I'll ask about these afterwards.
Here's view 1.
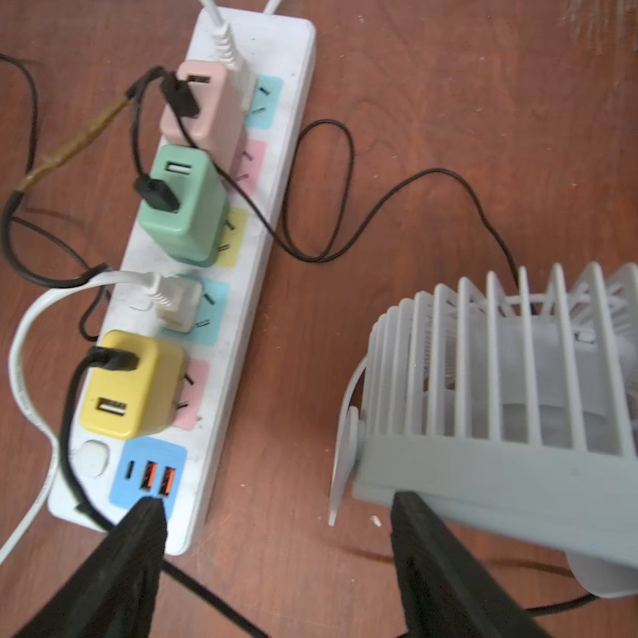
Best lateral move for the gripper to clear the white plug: right.
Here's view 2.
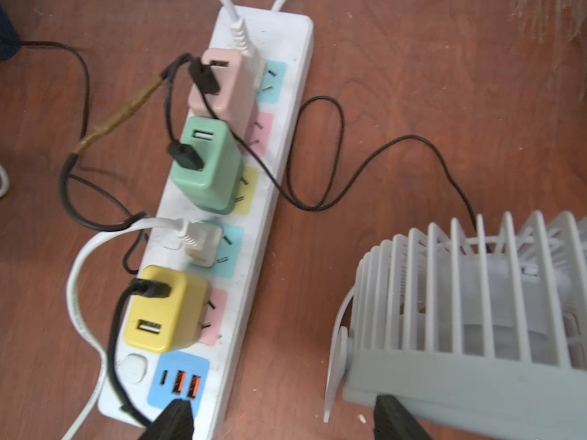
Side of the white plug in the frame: left.
